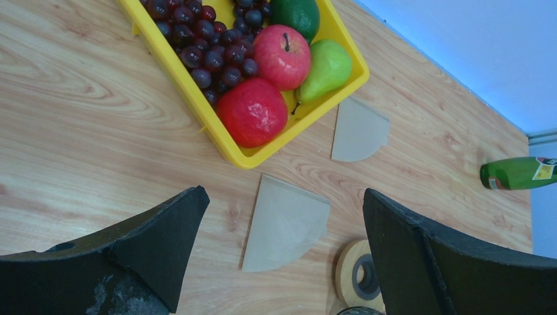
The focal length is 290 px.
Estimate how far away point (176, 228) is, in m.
0.11
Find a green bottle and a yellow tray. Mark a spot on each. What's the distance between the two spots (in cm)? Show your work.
Green bottle: at (519, 173), depth: about 56.4 cm
Yellow tray: at (246, 157), depth: about 28.9 cm
Offset across the image: about 51.2 cm
Depth offset = 56.4 - 28.9 = 27.5 cm
Total distance = sqrt(offset across the image^2 + depth offset^2) = sqrt(51.2^2 + 27.5^2) = 58.1 cm
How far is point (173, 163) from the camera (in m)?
0.31
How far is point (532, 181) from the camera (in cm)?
55.0
